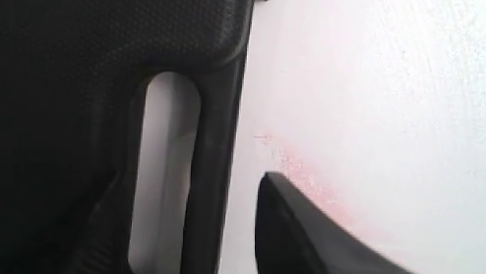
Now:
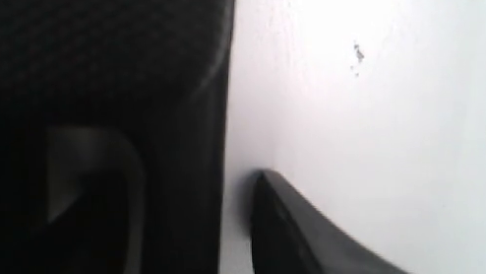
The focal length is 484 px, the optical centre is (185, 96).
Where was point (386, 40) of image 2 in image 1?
out of view
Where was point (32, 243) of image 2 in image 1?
on the gripper
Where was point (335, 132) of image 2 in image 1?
out of view
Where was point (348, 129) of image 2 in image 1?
out of view
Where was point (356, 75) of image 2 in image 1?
out of view
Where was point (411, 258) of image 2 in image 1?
out of view
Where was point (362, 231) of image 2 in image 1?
out of view
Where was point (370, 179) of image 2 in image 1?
out of view
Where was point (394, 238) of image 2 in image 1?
out of view
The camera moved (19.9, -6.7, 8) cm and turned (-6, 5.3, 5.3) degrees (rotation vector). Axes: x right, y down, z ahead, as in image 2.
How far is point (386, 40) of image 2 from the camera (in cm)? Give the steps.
In image 1: out of view, so can't triangulate
Estimated depth ≈ 11.2 cm
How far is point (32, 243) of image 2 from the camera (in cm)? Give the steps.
In image 1: it moves with the camera, so can't triangulate
Estimated depth ≈ 8.1 cm
